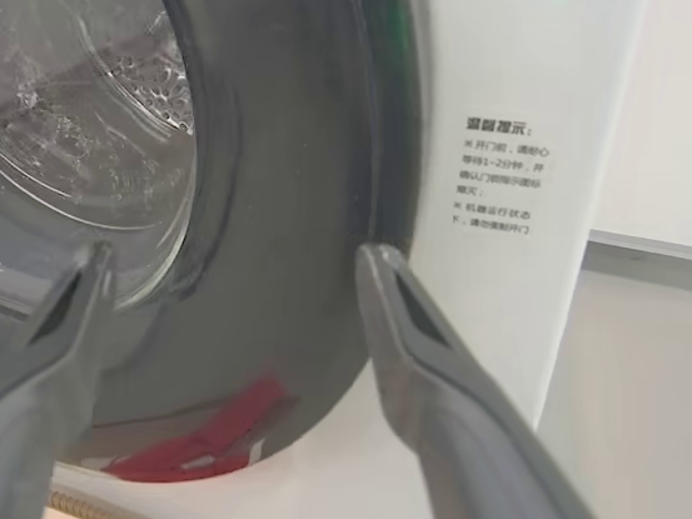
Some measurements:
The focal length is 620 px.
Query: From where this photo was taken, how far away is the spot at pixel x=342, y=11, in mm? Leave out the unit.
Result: 171
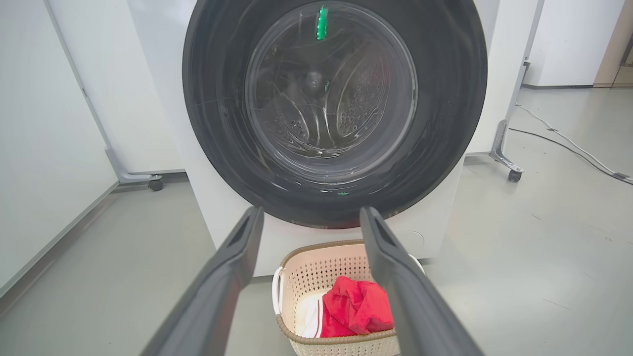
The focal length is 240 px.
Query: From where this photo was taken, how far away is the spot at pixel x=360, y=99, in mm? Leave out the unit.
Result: 465
